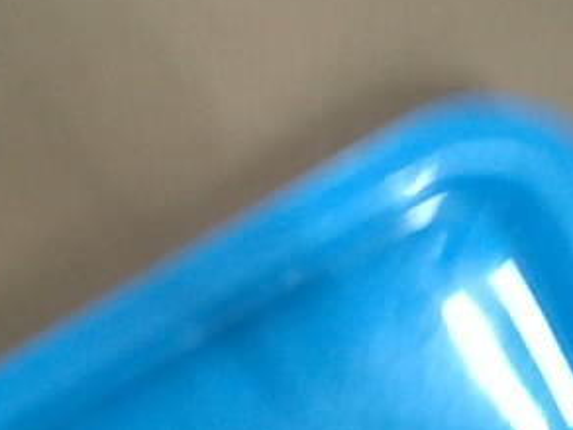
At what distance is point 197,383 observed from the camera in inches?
8.65

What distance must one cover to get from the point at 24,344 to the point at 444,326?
12.5 cm

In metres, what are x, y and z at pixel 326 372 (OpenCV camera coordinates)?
(0.012, 0.046, 0.219)

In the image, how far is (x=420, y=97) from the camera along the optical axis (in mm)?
218

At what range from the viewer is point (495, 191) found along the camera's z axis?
0.650ft

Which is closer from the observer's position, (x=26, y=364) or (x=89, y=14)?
(x=26, y=364)

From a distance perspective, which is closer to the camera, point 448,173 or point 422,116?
point 448,173

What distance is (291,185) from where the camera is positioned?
0.720ft

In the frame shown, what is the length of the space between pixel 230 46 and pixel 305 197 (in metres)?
0.06

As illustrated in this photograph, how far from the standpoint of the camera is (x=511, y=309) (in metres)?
0.22

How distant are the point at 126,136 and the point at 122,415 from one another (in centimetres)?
8.2

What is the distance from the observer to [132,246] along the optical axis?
221 mm

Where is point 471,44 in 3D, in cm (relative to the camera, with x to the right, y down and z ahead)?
(5.0, -4.6, 21.7)

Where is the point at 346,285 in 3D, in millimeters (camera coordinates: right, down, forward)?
(17, 20, 217)

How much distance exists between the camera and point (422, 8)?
21.6cm

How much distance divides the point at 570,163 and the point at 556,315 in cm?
4.9

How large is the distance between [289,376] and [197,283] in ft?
0.16

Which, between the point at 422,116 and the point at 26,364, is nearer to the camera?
the point at 26,364

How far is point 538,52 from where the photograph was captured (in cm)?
21.7

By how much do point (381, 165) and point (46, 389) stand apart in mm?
102

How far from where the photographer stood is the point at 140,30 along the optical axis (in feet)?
0.71
